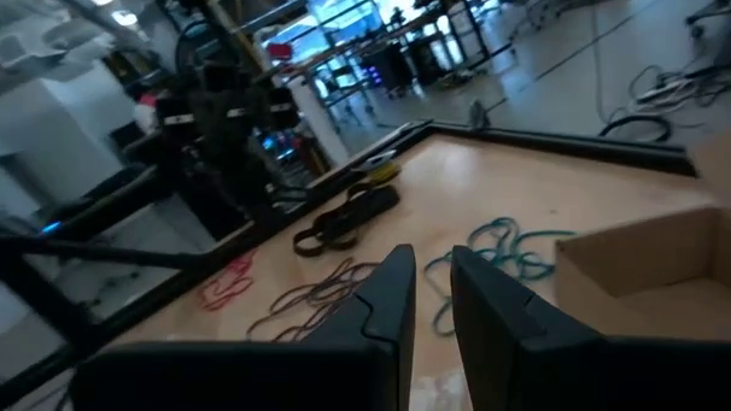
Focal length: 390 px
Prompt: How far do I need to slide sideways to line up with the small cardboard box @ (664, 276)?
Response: 167 millimeters to the right, approximately.

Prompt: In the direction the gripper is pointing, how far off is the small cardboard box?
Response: Around 120 millimeters to go.

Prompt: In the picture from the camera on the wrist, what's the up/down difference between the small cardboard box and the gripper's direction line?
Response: Move 81 millimeters down.

